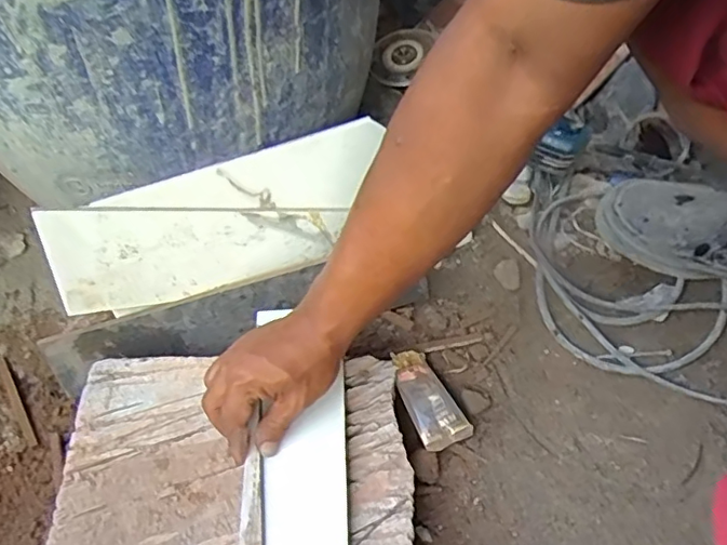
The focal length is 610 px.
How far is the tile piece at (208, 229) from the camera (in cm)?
59.8
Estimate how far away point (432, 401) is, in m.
0.58
